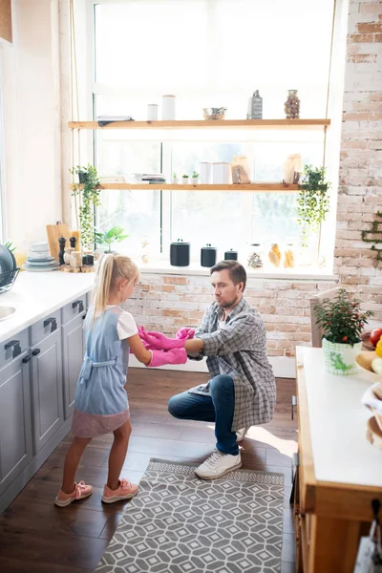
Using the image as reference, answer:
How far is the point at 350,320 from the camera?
205 centimetres

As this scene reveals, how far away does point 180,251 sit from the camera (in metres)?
4.26

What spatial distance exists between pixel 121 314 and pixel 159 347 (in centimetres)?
36

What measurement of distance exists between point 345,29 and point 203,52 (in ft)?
3.64

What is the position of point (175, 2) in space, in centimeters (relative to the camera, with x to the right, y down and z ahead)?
(-12, -224, 429)

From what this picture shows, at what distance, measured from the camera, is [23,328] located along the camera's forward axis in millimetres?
2381

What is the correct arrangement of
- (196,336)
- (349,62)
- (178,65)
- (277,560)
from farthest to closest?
(178,65) > (349,62) > (196,336) > (277,560)

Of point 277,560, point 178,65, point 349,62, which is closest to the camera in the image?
point 277,560

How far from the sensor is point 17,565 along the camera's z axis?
6.81 ft

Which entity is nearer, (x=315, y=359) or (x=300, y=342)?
(x=315, y=359)

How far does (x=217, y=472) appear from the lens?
8.91ft

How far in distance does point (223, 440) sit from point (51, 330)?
1.05 m

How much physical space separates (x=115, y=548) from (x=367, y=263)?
2.66 m

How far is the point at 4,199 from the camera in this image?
4078 millimetres

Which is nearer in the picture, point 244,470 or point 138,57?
point 244,470

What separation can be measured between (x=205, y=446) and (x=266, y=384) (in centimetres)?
55

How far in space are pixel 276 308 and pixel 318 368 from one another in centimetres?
195

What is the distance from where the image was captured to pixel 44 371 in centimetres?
272

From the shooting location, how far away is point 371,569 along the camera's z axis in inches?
42.5

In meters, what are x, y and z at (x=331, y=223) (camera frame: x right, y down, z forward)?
(1.06, -0.47, 4.09)

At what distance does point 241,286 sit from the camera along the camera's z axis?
9.17ft

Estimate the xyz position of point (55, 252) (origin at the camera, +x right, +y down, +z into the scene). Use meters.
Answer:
(-1.01, -0.25, 4.04)

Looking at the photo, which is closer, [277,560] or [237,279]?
[277,560]
